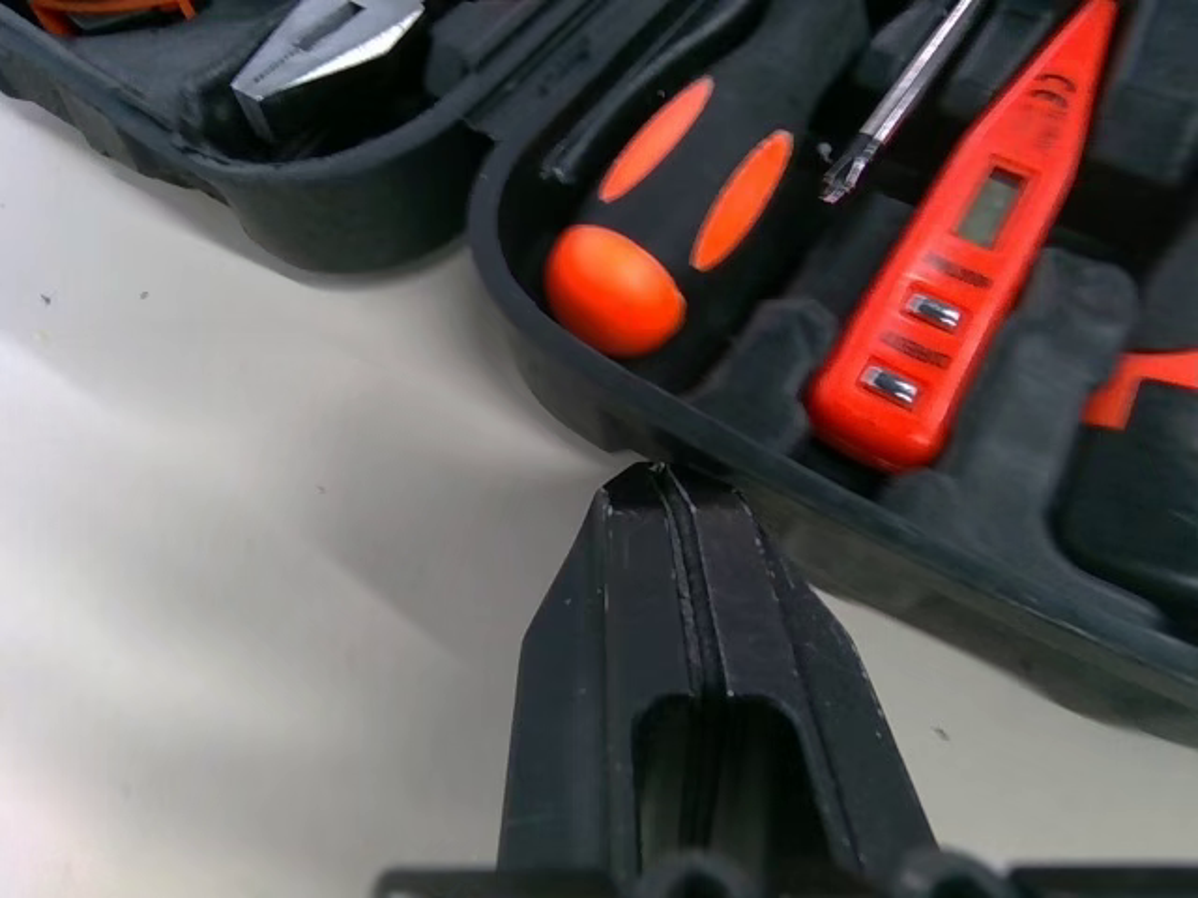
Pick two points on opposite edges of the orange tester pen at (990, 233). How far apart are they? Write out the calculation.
True span ~ 1.7 cm
Endpoints: (923, 200), (1036, 256)
Span in the image = sqrt((1036 - 923)**2 + (256 - 200)**2) = 126 px
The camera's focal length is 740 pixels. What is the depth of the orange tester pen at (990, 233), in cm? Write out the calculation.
Distance from the camera = focal length * true span / span in the image = 740 * 1.7 / 126 = 10.0 cm
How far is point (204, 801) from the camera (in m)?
0.090
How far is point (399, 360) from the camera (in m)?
0.115
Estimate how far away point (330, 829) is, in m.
0.087
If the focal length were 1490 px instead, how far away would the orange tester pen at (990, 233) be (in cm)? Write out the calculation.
Distance from the camera = focal length * true span / span in the image = 1490 * 1.7 / 126 = 20.1 cm
